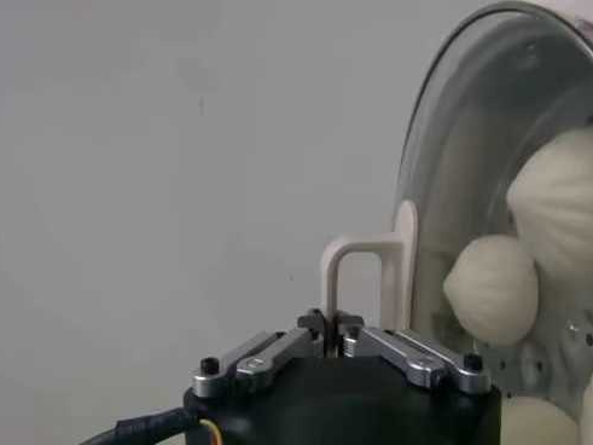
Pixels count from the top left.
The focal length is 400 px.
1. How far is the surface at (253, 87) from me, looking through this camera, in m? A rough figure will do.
Estimated at 0.52 m.
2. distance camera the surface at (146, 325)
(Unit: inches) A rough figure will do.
Roughly 23 in.
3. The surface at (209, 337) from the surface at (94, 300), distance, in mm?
They're about 175 mm apart.
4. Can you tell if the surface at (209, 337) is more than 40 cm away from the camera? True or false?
True
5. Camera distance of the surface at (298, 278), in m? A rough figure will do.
It's about 0.55 m away.
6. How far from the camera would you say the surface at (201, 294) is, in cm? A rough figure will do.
57 cm.
